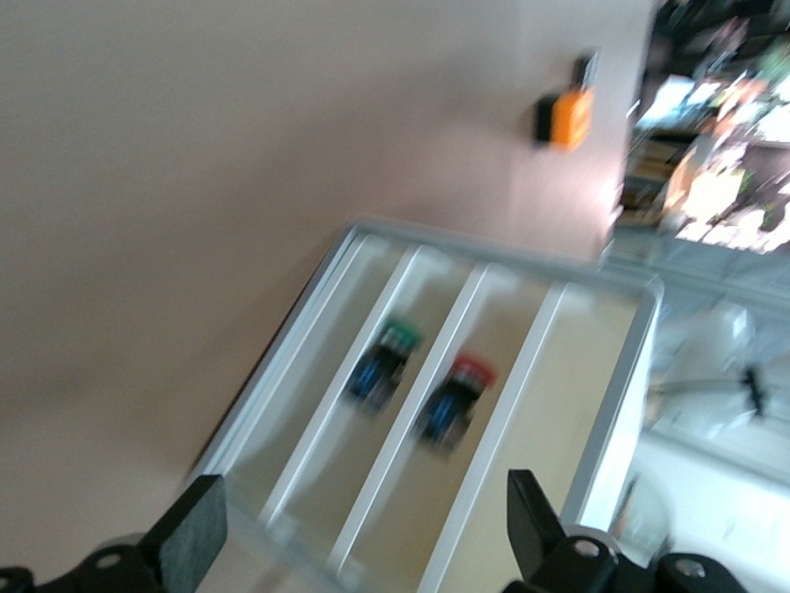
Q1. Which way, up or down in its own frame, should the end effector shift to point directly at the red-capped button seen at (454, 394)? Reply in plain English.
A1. Move down.

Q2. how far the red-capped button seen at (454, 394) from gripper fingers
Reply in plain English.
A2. My estimate: 22.9 cm.

